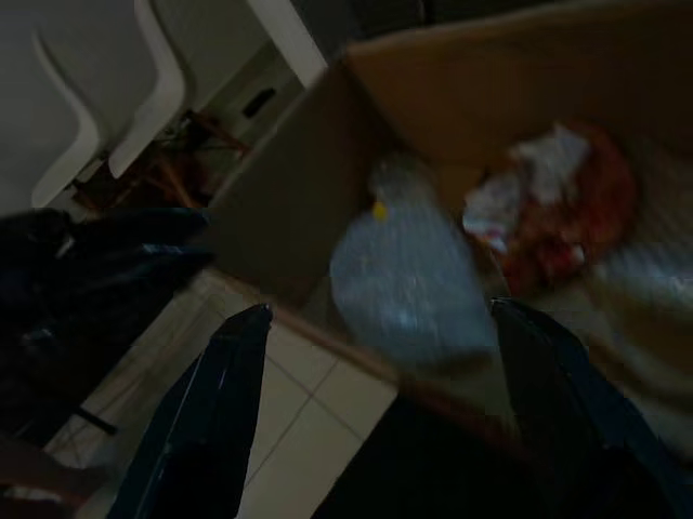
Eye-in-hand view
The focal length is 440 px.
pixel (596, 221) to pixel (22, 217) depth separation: 0.111 m.
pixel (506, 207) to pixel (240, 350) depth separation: 0.261 m.
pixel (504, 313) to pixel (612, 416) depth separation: 0.037 m.
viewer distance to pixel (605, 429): 0.067 m.
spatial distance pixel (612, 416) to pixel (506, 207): 0.297 m.
